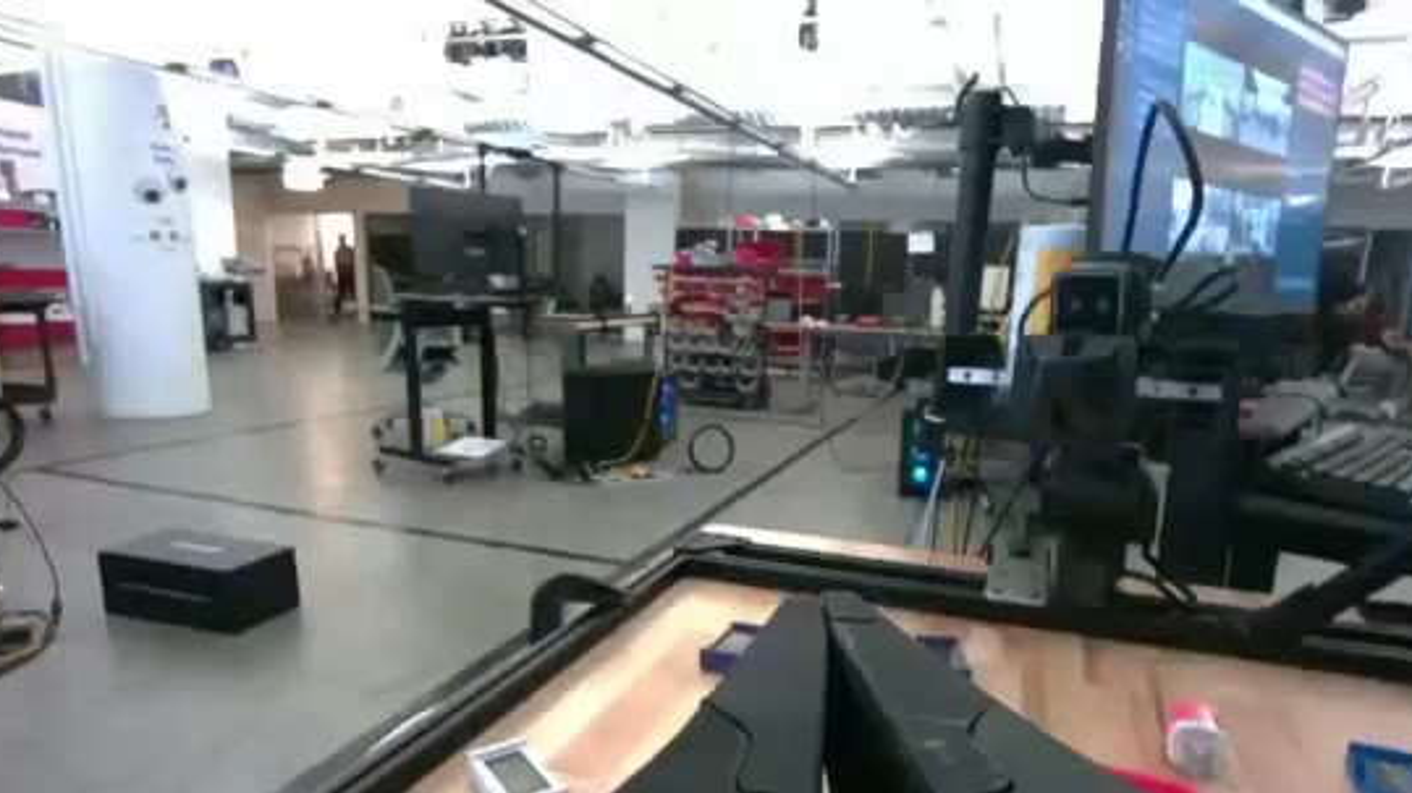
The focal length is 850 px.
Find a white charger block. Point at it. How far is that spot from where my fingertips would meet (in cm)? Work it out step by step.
Where the fingertips would meet: pixel (822, 627), depth ≈ 11.0 cm
White charger block: pixel (512, 781), depth ≈ 45.6 cm
Forward = object depth - fingertip depth = 45.6 - 11.0 = 34.6 cm
Right of the fingertips ≈ -13.5 cm
Down from the fingertips ≈ 14.4 cm
Straight-line distance = √(forward² + right² + down²) = √(34.6² + (-13.5)² + 14.4²) = 39.8 cm
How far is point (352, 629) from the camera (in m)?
2.60
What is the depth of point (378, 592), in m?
2.88
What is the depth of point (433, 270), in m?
3.70
